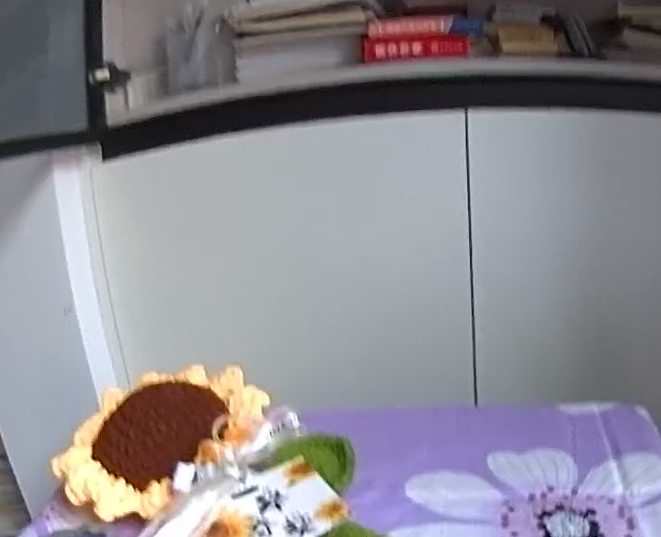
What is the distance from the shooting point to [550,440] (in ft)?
1.713

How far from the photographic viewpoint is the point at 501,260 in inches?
30.78

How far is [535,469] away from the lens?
1.567 feet

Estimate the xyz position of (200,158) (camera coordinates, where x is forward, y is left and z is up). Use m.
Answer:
(0.828, 0.180, 0.155)

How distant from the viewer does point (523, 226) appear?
0.767m

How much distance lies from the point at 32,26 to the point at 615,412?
0.858m

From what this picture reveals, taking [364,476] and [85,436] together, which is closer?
[364,476]

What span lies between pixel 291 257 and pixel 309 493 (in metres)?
0.440

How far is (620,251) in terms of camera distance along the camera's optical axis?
746mm

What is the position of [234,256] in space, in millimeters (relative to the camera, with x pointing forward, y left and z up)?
(847, 132, 20)

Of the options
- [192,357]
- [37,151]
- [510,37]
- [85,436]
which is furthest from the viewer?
[192,357]

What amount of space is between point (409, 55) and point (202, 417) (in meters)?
0.516

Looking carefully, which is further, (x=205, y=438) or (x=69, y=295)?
(x=69, y=295)

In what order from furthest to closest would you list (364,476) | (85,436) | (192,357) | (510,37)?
(192,357) > (510,37) > (85,436) > (364,476)

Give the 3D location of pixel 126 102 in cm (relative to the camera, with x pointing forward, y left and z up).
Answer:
(91.4, 32.4, 27.2)

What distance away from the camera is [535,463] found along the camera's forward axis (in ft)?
1.595

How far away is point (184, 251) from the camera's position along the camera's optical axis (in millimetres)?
860

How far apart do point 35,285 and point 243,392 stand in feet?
1.512

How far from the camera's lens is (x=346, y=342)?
0.844 m

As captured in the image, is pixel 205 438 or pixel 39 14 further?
pixel 39 14

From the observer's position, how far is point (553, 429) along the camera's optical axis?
541 millimetres

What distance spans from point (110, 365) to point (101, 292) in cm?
11.1

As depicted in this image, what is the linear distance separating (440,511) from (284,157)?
0.516 m
